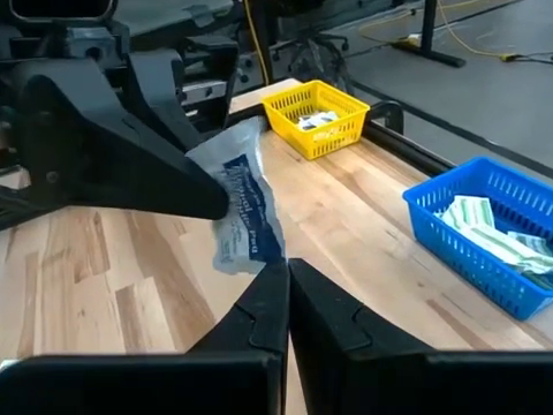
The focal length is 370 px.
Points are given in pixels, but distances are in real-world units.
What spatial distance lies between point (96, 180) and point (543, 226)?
1.319ft

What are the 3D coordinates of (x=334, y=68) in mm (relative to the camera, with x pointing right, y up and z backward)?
(343, 829, -2245)

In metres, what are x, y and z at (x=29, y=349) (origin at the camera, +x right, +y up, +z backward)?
(-0.251, -0.144, -0.360)

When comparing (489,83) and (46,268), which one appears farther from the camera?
(489,83)

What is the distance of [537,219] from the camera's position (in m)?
0.375

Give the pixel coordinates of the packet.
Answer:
(258, 256)

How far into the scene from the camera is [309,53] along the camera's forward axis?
6.957ft

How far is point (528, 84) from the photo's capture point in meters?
2.490

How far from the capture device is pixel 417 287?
364 millimetres

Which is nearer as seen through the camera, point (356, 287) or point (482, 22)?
point (356, 287)

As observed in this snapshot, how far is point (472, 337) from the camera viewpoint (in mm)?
319

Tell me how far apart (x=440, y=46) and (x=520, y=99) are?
3.595 feet

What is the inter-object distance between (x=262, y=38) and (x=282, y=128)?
2.284m

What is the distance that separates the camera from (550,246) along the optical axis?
370mm

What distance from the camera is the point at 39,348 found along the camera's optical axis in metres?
0.360

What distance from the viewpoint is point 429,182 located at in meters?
0.392

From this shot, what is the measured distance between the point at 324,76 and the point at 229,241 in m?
2.103

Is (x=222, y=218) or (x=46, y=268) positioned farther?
(x=46, y=268)
